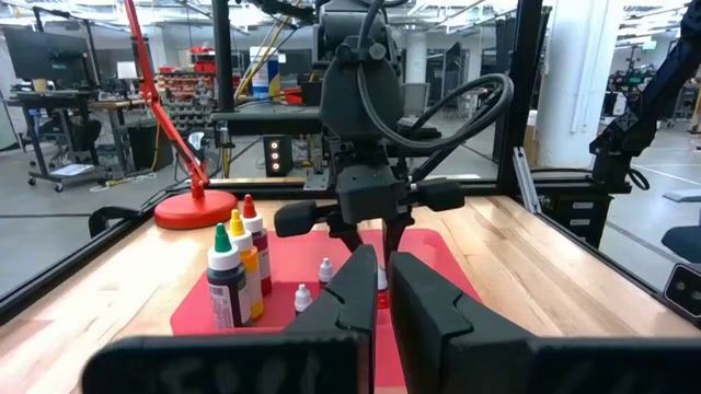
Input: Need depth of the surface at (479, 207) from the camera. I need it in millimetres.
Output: 623 mm or so.
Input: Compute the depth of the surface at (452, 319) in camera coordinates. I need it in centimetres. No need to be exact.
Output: Close to 6 cm.
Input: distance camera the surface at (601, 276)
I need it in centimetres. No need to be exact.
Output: The surface at (601, 276) sits about 42 cm away.
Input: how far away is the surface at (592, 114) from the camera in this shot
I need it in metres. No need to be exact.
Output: Roughly 2.82 m.
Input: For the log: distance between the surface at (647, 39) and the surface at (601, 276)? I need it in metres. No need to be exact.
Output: Straight line: 3.77 m.
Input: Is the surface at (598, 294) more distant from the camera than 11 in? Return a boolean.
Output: true
